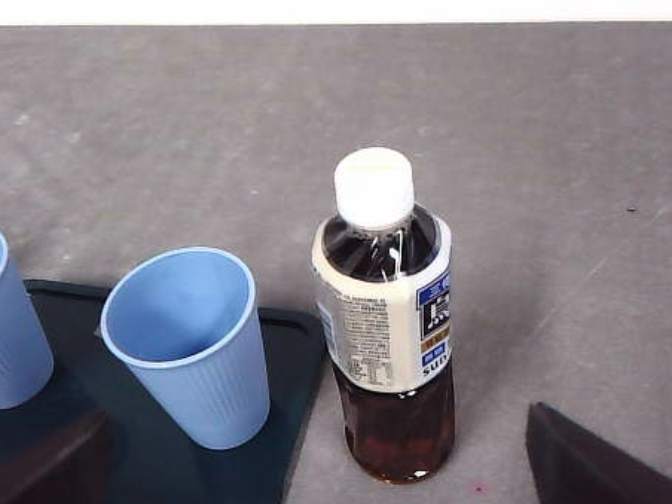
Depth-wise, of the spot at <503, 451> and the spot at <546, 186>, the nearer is the spot at <503, 451>.
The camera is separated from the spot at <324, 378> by 17 inches.
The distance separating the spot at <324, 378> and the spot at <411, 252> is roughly 8 inches.
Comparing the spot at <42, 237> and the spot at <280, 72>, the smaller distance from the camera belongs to the spot at <42, 237>.
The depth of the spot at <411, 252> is 11 inches.
